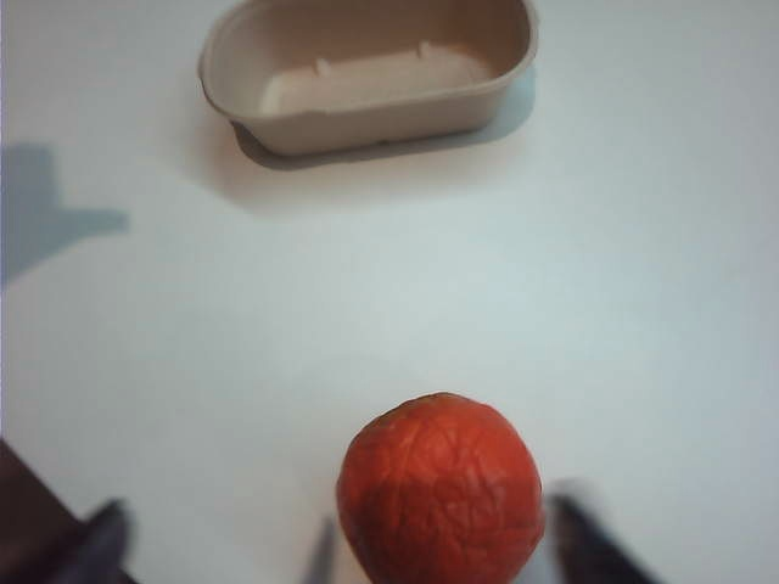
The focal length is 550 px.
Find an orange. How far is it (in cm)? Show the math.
Position in the image: (441, 487)
Endpoints: (336, 488), (541, 488)
Apparent size = 541 - 336 = 205 px
Actual size ≈ 7.1 cm
Distance from the camera = focal length × actual size / apparent size = 550 × 7.1 / 205 = 19.0 cm
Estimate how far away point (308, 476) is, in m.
0.250
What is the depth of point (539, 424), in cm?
25.1
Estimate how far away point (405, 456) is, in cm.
18.1
